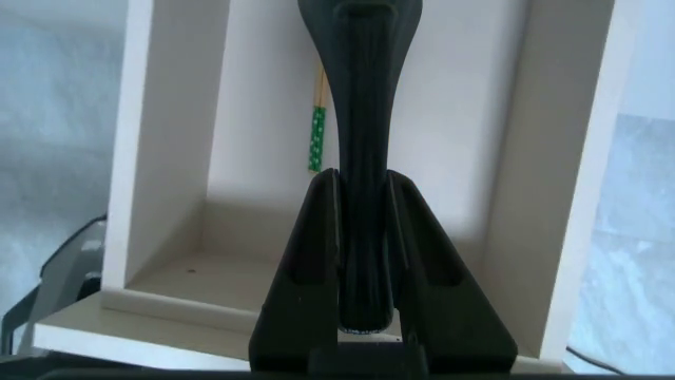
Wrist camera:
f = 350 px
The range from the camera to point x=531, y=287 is 277 mm.
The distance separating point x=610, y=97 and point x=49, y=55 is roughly 1020 mm.
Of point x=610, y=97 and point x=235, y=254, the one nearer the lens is point x=610, y=97.
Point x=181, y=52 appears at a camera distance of 313 mm.
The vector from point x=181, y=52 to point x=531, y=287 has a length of 364 mm.
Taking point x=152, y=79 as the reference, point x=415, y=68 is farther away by 86 mm.
